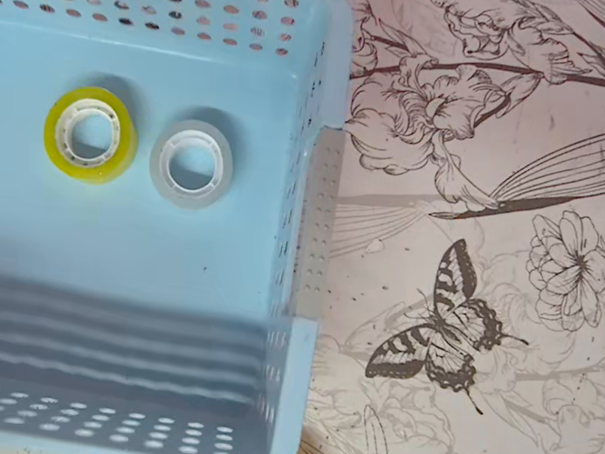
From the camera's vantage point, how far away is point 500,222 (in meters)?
0.358

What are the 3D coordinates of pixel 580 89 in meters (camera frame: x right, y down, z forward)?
(0.169, -0.080, 0.378)

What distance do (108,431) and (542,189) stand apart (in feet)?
0.898

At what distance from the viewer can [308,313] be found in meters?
0.251

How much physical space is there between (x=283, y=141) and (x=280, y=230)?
51mm

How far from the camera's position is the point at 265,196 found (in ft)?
1.115

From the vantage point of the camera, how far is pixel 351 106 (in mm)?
359

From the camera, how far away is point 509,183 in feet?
1.189

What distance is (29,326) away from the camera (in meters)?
0.312

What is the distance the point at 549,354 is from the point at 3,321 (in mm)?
306

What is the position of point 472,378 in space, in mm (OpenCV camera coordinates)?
(93, 78, 340)

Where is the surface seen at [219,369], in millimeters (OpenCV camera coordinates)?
(-47, 72, 319)

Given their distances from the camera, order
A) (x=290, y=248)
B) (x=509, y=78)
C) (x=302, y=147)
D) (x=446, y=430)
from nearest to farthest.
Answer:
(x=290, y=248) < (x=302, y=147) < (x=446, y=430) < (x=509, y=78)

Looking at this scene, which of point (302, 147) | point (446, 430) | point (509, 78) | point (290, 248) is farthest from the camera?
point (509, 78)

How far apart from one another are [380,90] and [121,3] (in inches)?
6.24

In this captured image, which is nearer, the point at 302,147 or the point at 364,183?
the point at 302,147

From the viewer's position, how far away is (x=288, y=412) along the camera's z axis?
0.244 m

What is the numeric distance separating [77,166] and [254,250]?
4.23 inches

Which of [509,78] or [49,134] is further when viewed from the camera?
[509,78]

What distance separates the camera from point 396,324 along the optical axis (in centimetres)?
34.0

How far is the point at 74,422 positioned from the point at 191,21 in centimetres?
20.2

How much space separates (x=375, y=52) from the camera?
367mm

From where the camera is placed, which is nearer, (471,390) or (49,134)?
(49,134)
